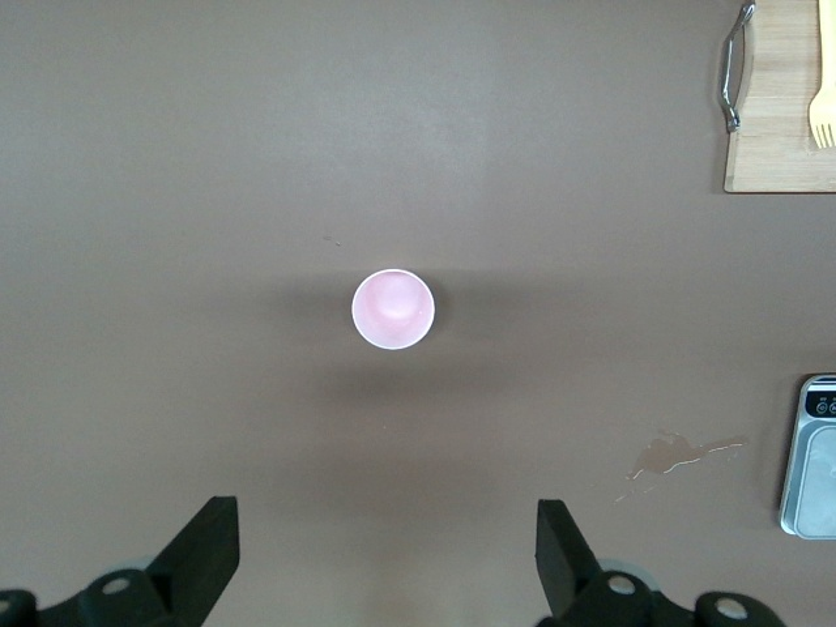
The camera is 542 mm above the table.
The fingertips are 396 mm off the table.
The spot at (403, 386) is 0 mm above the table.
